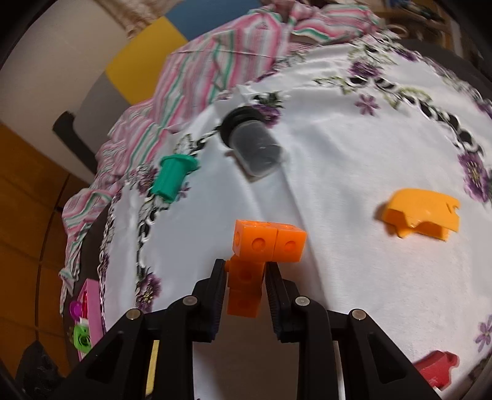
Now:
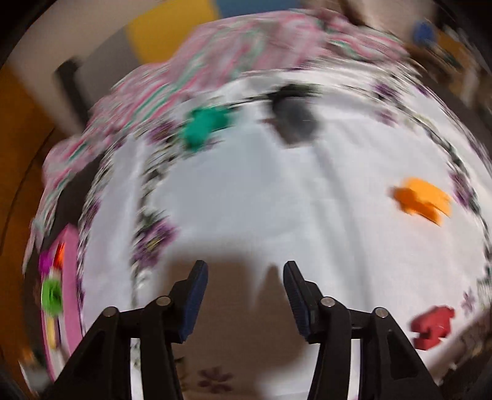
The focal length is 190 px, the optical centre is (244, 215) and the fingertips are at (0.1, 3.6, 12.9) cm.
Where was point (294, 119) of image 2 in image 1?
[246, 149]
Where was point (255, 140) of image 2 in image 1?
[222, 178]
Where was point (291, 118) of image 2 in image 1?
[243, 150]
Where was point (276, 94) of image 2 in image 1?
[230, 122]
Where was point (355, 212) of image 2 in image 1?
[329, 249]
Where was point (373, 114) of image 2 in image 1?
[348, 107]
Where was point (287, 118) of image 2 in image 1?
[240, 150]
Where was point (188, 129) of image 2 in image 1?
[158, 181]
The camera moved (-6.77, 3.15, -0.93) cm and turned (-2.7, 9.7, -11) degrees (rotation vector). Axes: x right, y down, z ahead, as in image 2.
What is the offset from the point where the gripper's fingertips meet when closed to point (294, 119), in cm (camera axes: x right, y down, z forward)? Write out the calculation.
Match in image 1: (246, 149)
Lens distortion: too large to triangulate
Estimated depth ~ 18.5 cm
Right of the camera ~ 5.5 cm
Down from the camera ~ -10.6 cm
From the fingertips = (right, down, depth) - fingertips = (5.5, -10.6, 18.5) - (0.1, 3.6, 12.9) = (5.4, -14.2, 5.6) cm
Would closing now pinch that exact spot? no
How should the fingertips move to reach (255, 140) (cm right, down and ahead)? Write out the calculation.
Match in image 1: (222, 178)
Lens distortion: small
With the camera's turn undone = (222, 178) rotated by (2.7, -9.7, 11) degrees = (197, 160)
Disparity in x = 197 - 255 = -58 px
Pixels from centre = 197 - 244 = -47 px
Depth = (focal length * move right - pixels from centre * move ahead) / disparity = (190 * (-6.77) - (-47) * (-0.93)) / (-58) = (-1286.3 - 43.71) / (-58) = -1330.01 / (-58) = 22.9 cm
Right of the camera ~ 1.3 cm
Down from the camera ~ -9.5 cm
From the fingertips = (right, down, depth) - fingertips = (1.3, -9.5, 22.9) - (0.1, 3.6, 12.9) = (1.2, -13.1, 10.0) cm
Would closing now pinch that exact spot? no
